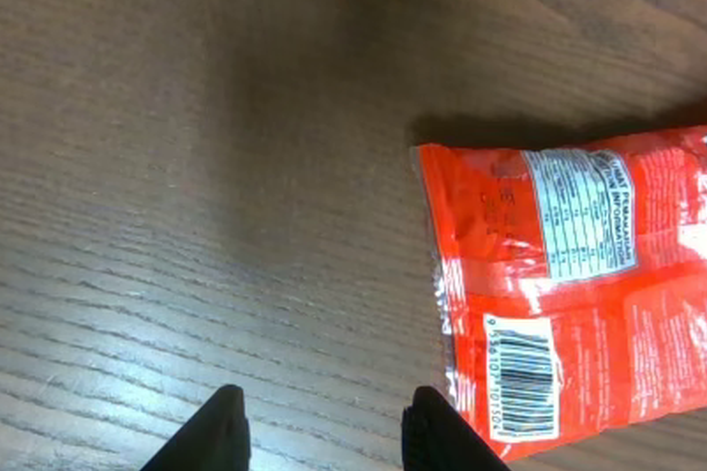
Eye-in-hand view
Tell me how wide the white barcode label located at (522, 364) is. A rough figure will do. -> About 2 centimeters.
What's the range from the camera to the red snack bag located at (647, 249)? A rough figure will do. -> The depth is 18 centimeters.
